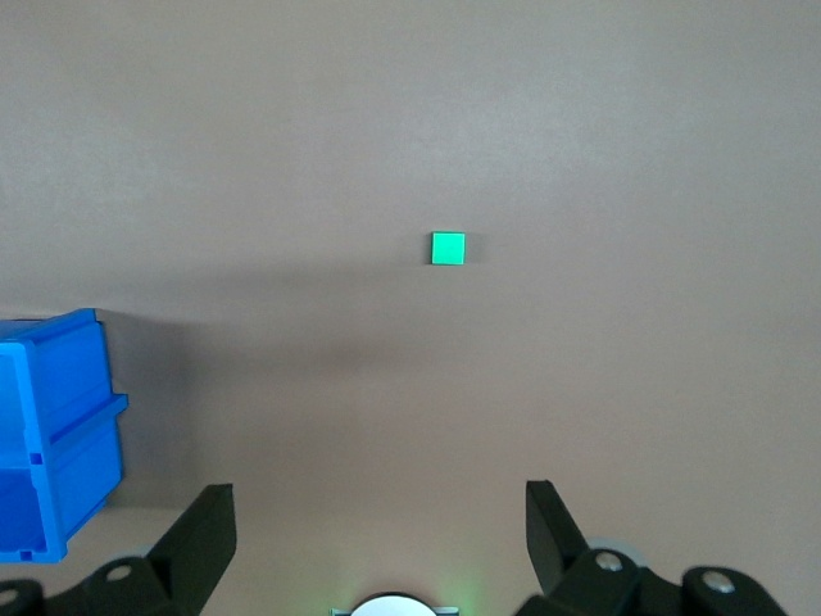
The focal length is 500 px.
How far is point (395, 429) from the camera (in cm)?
65.0
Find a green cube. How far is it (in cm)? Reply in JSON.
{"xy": [448, 248], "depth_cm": 56.6}
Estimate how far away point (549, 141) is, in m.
0.560
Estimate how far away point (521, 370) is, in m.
0.626
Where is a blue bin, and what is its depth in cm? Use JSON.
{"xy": [58, 436], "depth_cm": 53.6}
